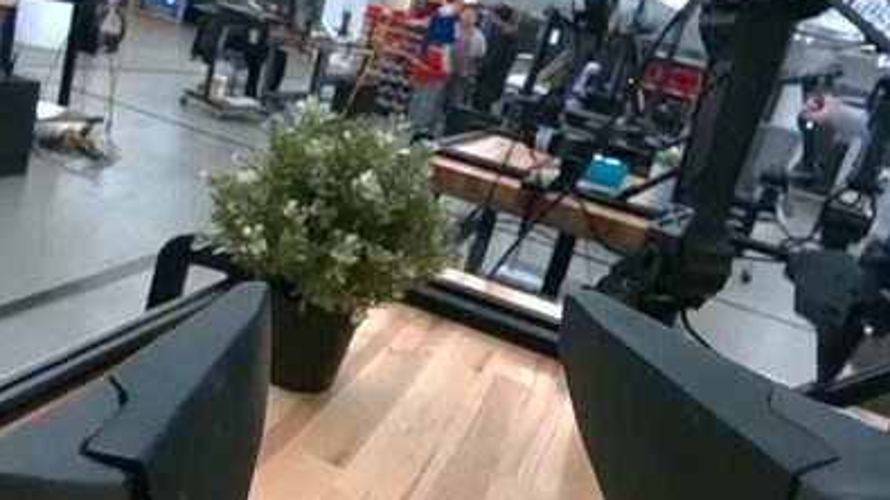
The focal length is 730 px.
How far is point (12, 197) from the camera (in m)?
3.216
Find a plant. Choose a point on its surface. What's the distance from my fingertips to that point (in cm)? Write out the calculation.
Where the fingertips would meet: pixel (428, 328), depth ~ 11.0 cm
Plant: pixel (327, 215), depth ~ 50.3 cm
Forward = object depth - fingertip depth = 50.3 - 11.0 = 39.3 cm
Right of the fingertips ~ -3.3 cm
Down from the fingertips ~ -0.9 cm
Distance = sqrt(forward**2 + right**2 + down**2) = sqrt(39.3**2 + (-3.3)**2 + (-0.9)**2) = 39.4 cm
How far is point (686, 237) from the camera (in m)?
0.676
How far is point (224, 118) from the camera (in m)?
5.255
